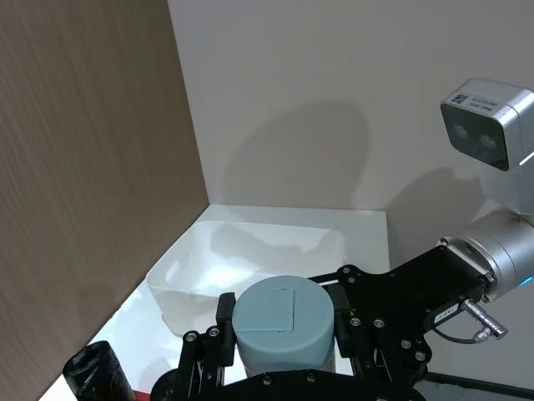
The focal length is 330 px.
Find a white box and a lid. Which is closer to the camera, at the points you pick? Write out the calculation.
White box: pixel (251, 267), depth ≈ 67.6 cm
Lid: pixel (284, 317), depth ≈ 16.9 cm
Compare the depths: 16.9 < 67.6
Answer: lid
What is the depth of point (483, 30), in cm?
61.8
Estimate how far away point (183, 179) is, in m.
0.84
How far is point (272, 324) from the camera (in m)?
0.17
